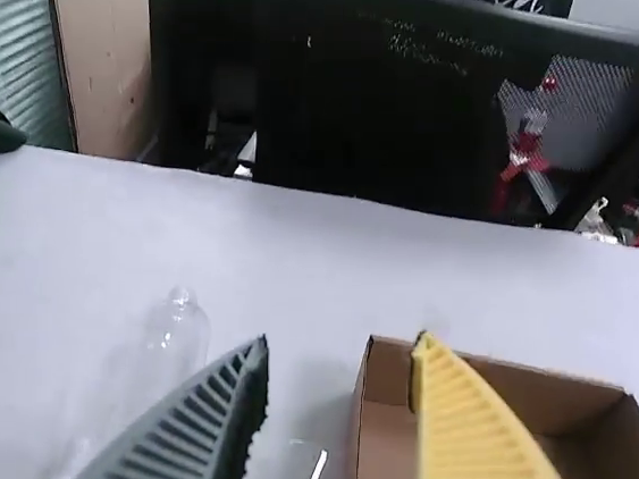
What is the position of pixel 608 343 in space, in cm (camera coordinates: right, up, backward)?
(22.8, -8.2, -41.0)

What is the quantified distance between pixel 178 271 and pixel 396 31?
30.3 centimetres

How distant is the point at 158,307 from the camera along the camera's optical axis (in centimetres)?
32.3

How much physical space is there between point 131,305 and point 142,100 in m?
1.083

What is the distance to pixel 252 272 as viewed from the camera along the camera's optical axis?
40.3cm

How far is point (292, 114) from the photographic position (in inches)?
23.60

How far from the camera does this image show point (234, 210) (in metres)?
0.465

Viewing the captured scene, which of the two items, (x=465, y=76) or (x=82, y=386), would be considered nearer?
(x=82, y=386)

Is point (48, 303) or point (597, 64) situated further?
point (597, 64)

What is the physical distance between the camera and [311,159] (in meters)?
0.642

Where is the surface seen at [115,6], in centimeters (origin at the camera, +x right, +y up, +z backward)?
(-42.6, 48.6, -106.7)

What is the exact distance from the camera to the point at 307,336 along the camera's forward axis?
1.182ft

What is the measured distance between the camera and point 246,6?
1.620 metres

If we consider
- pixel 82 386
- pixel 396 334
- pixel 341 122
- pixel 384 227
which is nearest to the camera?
pixel 82 386

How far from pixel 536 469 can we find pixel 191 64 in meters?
1.784

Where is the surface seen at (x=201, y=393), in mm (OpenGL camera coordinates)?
(-24, -31, -102)

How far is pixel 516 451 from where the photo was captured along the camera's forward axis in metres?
0.089

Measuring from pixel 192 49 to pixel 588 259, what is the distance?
1492 millimetres

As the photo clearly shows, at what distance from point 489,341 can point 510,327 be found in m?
0.027

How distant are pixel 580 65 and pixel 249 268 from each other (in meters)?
0.375

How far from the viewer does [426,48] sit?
0.500 m

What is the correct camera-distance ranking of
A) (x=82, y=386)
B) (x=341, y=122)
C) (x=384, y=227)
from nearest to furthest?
(x=82, y=386), (x=384, y=227), (x=341, y=122)

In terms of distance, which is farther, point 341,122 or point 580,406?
point 341,122
